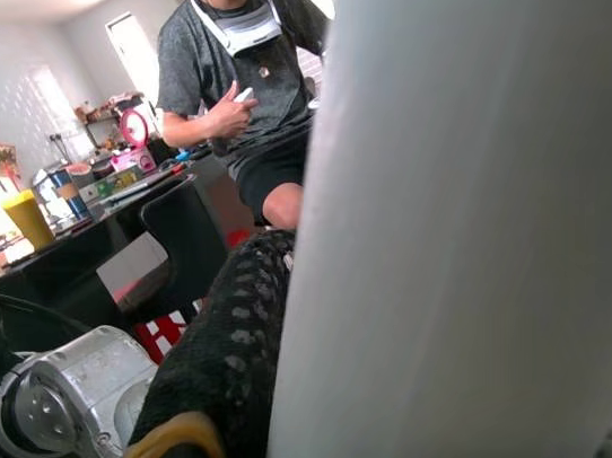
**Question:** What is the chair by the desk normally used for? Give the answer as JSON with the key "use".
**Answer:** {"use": "sitting on"}

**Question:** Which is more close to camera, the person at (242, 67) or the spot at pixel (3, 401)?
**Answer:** the spot at pixel (3, 401)

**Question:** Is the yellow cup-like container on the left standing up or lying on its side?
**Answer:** It is standing upright on the desk.

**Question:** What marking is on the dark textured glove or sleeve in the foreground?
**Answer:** Rows of grey spots

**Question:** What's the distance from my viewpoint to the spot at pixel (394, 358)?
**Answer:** approximately 53 mm

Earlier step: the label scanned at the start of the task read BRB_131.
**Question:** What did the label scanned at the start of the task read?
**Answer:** BRB_131

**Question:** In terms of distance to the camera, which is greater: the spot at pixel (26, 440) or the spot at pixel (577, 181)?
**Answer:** the spot at pixel (26, 440)

